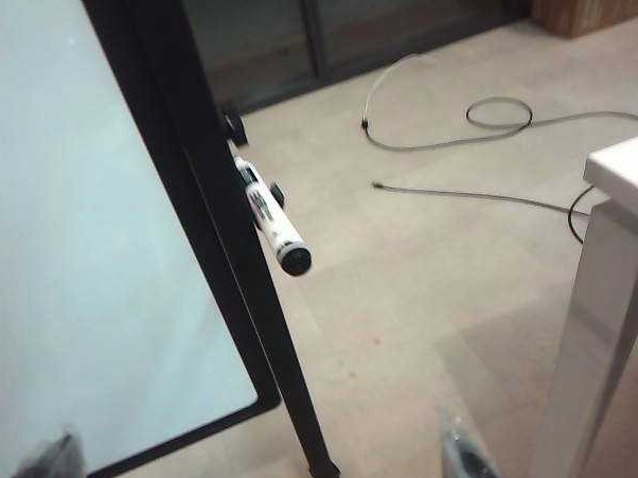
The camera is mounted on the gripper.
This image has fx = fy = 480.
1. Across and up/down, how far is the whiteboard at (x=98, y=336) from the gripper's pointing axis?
left by 4.6 inches; down by 4.3 inches
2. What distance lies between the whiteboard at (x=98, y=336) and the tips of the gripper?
8.7 inches
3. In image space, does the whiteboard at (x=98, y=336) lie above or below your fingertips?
above
